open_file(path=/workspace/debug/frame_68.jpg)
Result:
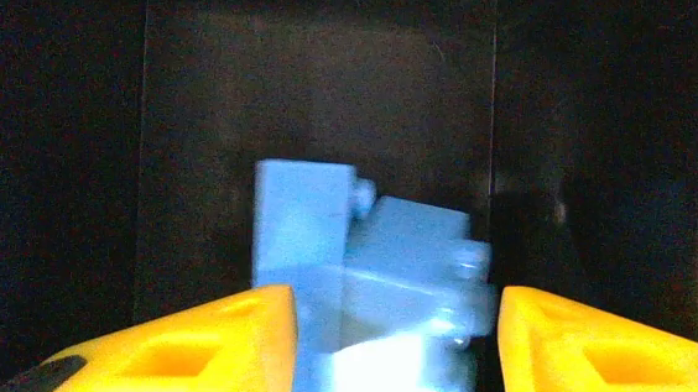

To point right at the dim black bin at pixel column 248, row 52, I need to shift 4.1 centimeters to the left and 3.4 centimeters up.
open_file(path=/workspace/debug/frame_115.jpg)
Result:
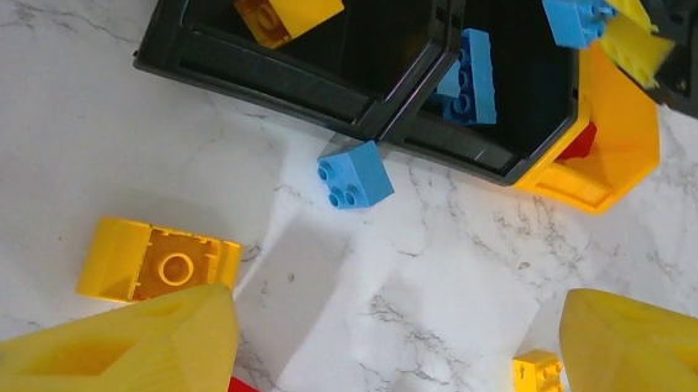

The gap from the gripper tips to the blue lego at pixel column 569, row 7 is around 20.7 centimeters.
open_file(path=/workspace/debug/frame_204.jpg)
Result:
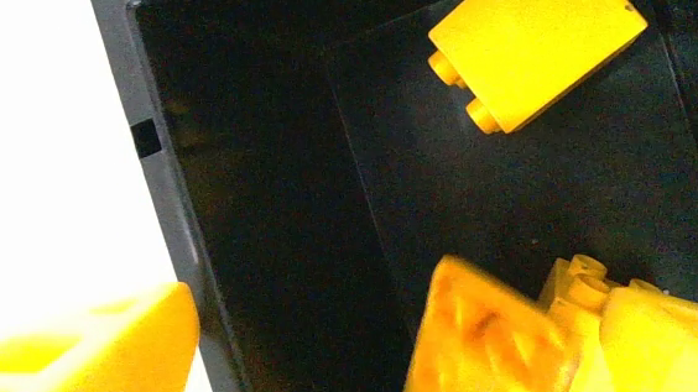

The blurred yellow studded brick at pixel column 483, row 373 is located 3.4 centimeters from the end effector's fingertips.
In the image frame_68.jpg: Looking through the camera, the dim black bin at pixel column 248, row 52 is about 13.0 centimeters away.
